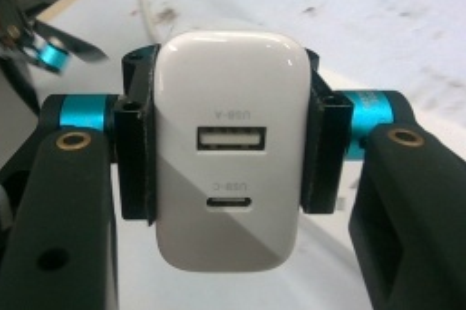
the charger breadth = 3.4 cm.
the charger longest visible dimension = 5.8 cm.
